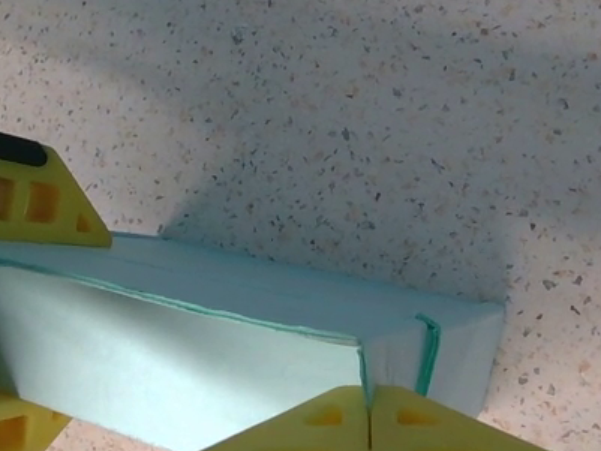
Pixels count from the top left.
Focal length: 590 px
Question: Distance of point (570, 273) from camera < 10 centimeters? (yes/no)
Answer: No.

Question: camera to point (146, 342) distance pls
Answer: 13.5 centimeters.

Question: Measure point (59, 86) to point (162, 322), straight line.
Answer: 22.1 centimeters.

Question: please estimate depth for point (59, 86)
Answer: 30.9 centimeters.

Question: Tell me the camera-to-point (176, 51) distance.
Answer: 27.9 centimeters.

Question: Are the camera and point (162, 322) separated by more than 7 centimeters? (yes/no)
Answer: Yes.

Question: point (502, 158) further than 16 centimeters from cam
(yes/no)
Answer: Yes.

